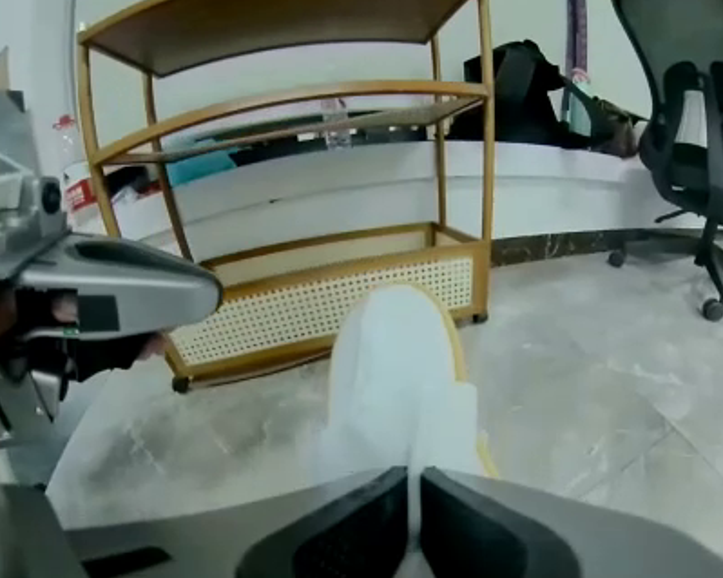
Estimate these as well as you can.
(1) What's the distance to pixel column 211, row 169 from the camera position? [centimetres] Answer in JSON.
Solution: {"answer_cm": 63.9}
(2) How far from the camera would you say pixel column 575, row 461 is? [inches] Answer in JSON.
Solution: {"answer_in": 9.9}
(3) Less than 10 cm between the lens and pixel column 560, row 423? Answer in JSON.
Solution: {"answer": false}
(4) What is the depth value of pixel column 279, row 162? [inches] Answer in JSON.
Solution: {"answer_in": 25.6}
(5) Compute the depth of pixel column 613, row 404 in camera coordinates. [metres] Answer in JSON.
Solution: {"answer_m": 0.304}
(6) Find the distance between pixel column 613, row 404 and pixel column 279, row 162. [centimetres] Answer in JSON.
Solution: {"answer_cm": 85.9}
